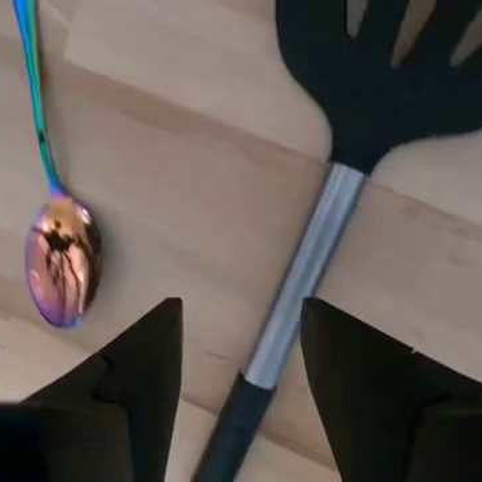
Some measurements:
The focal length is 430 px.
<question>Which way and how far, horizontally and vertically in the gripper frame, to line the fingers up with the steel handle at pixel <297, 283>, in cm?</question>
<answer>The sideways and vertical offset from the gripper's axis to the steel handle at pixel <297, 283> is 3.1 centimeters to the right and 2.6 centimeters down.</answer>
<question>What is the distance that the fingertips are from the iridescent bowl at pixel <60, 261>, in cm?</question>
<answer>About 12.5 centimeters from the iridescent bowl at pixel <60, 261>.</answer>
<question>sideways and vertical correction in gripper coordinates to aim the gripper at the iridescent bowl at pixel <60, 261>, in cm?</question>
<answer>In the gripper frame, pointing the fingers straight at the iridescent bowl at pixel <60, 261> calls for a shift of 7.9 centimeters to the left and 2.3 centimeters down.</answer>
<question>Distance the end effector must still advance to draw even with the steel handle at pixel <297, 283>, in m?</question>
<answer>0.079 meters in the pointing direction.</answer>
